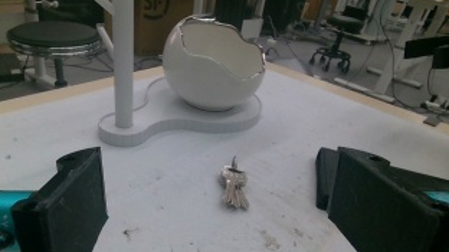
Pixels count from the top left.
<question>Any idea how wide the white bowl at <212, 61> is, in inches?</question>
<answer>roughly 4.9 in</answer>
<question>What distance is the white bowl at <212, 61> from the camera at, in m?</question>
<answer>roughly 0.351 m</answer>
